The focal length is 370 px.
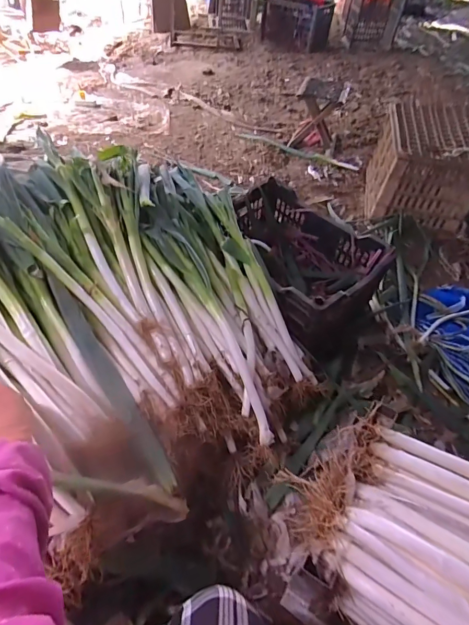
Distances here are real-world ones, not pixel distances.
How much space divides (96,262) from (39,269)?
0.381 feet

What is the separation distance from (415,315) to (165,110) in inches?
69.89

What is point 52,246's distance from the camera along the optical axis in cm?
75.2

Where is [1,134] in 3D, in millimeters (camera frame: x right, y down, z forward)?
(-1178, -902, 1767)

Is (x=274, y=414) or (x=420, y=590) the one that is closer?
(x=420, y=590)

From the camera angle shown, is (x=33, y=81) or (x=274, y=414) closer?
(x=274, y=414)

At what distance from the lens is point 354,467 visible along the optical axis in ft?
1.830

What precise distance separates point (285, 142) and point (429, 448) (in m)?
1.769

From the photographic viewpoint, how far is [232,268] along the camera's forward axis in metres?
0.923

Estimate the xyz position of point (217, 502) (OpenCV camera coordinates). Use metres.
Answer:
(-0.041, 0.417, 0.816)

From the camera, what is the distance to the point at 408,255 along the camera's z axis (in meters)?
1.439

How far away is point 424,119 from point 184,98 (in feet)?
4.534

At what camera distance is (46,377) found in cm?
61.4

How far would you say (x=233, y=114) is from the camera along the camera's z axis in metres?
2.113

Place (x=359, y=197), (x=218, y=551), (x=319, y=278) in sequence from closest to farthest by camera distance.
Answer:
(x=218, y=551)
(x=319, y=278)
(x=359, y=197)

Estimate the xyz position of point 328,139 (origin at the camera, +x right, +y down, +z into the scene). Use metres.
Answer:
(0.494, -0.917, 1.943)

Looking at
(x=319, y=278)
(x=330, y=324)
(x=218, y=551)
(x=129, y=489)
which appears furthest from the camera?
(x=319, y=278)

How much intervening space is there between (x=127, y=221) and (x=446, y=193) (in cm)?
119.7

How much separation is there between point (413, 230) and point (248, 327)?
941mm

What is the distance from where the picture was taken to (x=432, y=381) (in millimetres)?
1072

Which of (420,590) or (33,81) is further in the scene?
(33,81)

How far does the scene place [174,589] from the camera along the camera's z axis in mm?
698

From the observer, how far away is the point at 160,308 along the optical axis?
80.1 centimetres
